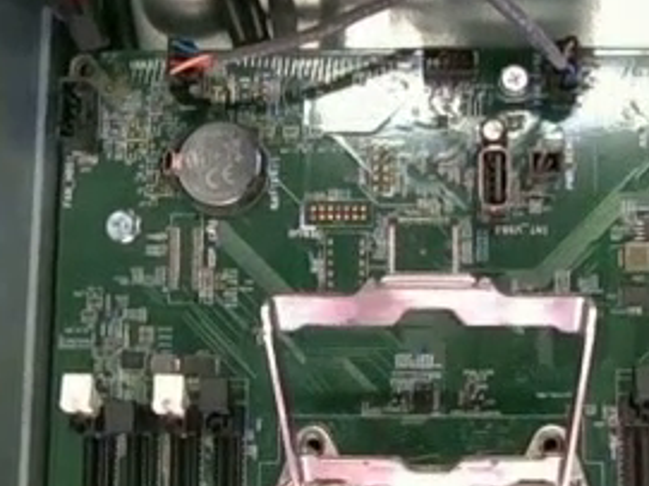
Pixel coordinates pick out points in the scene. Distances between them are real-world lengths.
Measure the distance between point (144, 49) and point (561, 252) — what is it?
0.403ft

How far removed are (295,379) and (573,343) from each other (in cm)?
6.6

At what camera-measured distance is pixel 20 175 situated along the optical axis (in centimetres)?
22.5

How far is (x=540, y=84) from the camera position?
0.228 m

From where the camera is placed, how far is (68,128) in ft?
0.766

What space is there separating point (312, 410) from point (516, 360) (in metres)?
0.049

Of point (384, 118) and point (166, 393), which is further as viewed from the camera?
point (384, 118)

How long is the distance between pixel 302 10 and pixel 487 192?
0.077m

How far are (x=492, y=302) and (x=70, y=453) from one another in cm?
11.3

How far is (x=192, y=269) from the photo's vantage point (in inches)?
9.14

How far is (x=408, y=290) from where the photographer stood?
0.168 metres

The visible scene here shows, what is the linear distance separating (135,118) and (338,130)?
0.050m

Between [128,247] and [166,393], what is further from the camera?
[128,247]

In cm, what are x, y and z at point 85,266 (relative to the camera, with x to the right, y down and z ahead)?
(-5.7, 0.6, 23.6)

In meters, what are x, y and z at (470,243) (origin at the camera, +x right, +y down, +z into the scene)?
(0.035, 0.000, 0.225)

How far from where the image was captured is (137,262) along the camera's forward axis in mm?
234

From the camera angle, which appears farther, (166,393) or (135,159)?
(135,159)

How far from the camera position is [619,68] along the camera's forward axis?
0.743 feet

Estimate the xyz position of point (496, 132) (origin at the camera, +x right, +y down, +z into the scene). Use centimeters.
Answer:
(4.0, -2.5, 21.6)

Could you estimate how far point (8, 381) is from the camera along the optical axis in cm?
21.8

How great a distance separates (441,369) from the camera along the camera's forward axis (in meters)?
0.221
